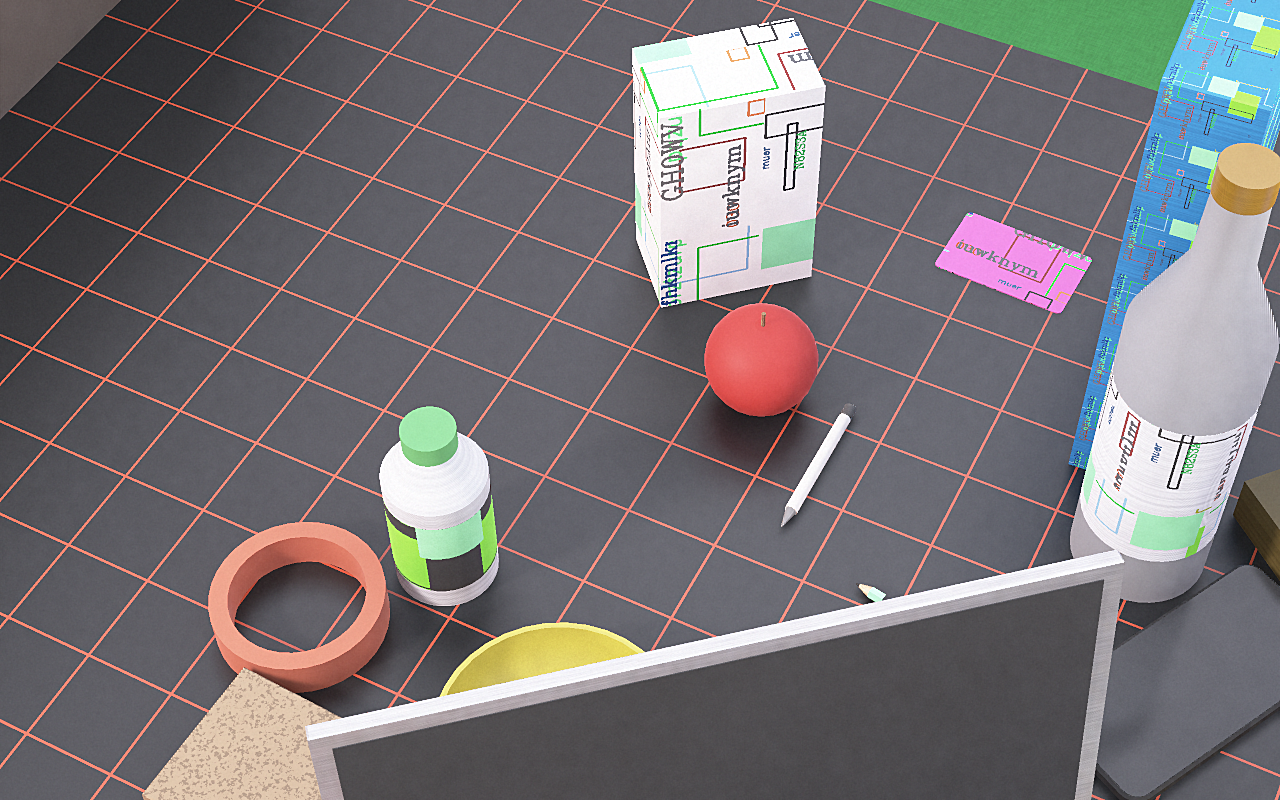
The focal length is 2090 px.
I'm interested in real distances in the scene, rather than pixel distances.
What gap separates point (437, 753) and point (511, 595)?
294mm

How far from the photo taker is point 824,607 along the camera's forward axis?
3.813ft

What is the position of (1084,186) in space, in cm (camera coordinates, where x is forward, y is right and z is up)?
(136.7, 29.1, 14.0)

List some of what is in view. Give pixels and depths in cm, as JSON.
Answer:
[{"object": "box", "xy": [726, 160], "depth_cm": 121.9}, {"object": "card", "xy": [1014, 262], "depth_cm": 132.4}]

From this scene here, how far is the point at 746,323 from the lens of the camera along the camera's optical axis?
1214 mm

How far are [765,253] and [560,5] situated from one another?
30.5 cm

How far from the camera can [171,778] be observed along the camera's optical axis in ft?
3.525

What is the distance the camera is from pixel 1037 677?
0.943 m

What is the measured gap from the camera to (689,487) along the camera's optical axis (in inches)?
47.87

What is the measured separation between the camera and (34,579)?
1.181 m

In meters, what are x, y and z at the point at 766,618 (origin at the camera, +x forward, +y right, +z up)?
(1.158, 0.070, -0.121)

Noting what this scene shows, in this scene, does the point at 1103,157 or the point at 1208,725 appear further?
the point at 1103,157

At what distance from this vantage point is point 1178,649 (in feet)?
3.716

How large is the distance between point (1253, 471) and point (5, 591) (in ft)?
2.359

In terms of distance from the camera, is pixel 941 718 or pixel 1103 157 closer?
pixel 941 718

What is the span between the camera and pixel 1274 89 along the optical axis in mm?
985

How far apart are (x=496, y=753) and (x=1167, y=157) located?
1.439ft
